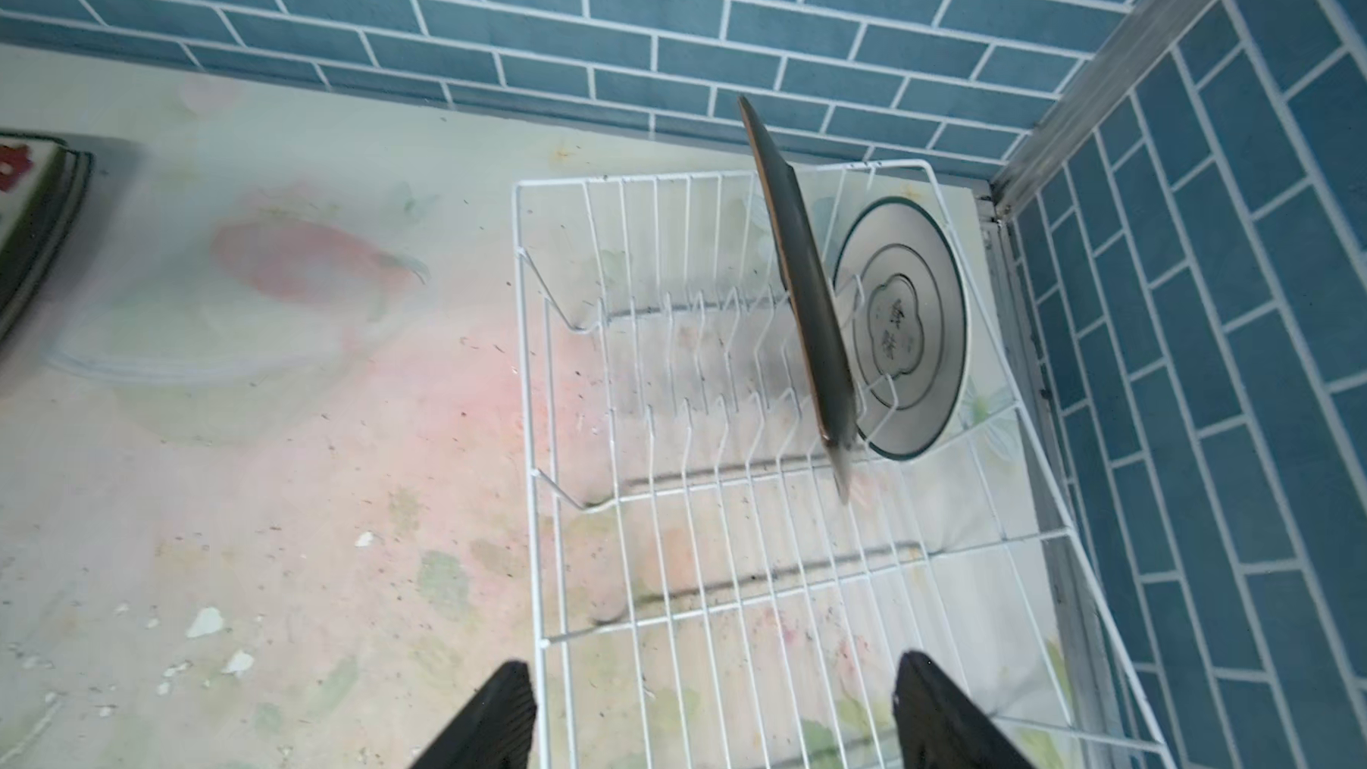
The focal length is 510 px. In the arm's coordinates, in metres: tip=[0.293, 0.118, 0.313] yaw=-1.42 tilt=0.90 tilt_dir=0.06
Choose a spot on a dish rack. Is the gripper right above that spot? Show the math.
Dish rack: at (736, 601)
Where the gripper would land: (655, 652)
Gap right in the image ~ 0.061 m
Gap up in the image ~ 0.032 m
Image right, in the arm's axes = (cos(yaw), sin(yaw)) = (cos(-1.42), sin(-1.42)) = (0.150, -0.989)
Image up, in the arm's axes = (-sin(yaw), cos(yaw)) = (0.989, 0.150)
Move = gap right * image right + gap up * image up = 0.061 * (0.150, -0.989) + 0.032 * (0.989, 0.150) = (0.041, -0.056) m
Goal = tip + move = (0.293, 0.118) + (0.041, -0.056) = (0.334, 0.062) m
Length of the move = sqrt(0.041**2 + (-0.056)**2) = 0.069 m
Lined up (within 0.02 m)? 0.069 >= 0.02, so no
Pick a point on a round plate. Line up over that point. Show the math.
Round plate: at (908, 329)
Where the gripper would land: (655, 652)
Gap right in the image ~ 0.178 m
Gap up in the image ~ 0.201 m
Image right, in the arm's axes = (cos(yaw), sin(yaw)) = (cos(-1.42), sin(-1.42)) = (0.150, -0.989)
Image up, in the arm's axes = (-sin(yaw), cos(yaw)) = (0.989, 0.150)
Move = gap right * image right + gap up * image up = 0.178 * (0.150, -0.989) + 0.201 * (0.989, 0.150) = (0.225, -0.146) m
Goal = tip + move = (0.293, 0.118) + (0.225, -0.146) = (0.518, -0.028) m
Length of the move = sqrt(0.225**2 + (-0.146)**2) = 0.268 m
Already lined up (within 0.02 m)? 0.268 >= 0.02, so no
